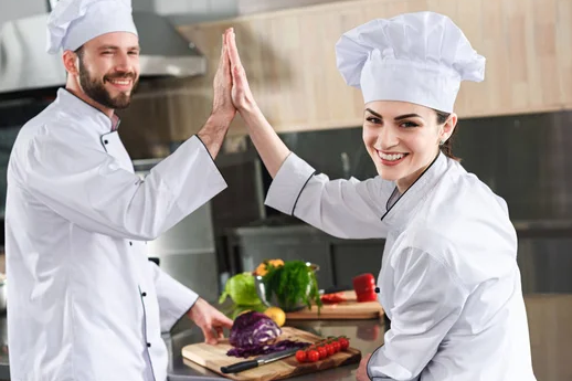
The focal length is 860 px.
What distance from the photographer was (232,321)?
2.30 metres

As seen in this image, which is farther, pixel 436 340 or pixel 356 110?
pixel 356 110

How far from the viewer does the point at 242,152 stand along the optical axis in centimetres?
509

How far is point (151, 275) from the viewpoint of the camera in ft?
7.26

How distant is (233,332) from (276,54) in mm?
2868

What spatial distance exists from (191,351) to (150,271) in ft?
0.76

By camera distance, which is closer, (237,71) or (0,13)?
(237,71)

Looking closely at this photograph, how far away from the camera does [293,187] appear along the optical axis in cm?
208

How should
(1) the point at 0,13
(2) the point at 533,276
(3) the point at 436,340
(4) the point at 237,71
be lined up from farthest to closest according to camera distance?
(1) the point at 0,13, (2) the point at 533,276, (4) the point at 237,71, (3) the point at 436,340

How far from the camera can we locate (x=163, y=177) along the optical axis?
188 centimetres

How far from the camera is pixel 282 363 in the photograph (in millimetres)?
1977

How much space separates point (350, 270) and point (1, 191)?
86.2 inches

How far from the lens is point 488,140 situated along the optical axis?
4682 mm

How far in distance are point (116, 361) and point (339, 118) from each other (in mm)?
2857

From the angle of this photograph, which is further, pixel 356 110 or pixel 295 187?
pixel 356 110

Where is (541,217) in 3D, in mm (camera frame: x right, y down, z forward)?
(1324, 137, 4465)

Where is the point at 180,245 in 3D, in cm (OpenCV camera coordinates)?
(-57, 30, 464)

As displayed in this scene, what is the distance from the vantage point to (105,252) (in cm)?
201

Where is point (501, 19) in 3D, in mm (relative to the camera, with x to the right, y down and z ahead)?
(1074, -852, 4282)

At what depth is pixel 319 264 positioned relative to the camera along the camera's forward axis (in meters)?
4.51

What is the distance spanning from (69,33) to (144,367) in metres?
0.84

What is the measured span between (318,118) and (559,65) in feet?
4.19

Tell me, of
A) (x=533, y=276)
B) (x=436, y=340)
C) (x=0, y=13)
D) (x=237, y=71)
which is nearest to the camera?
(x=436, y=340)
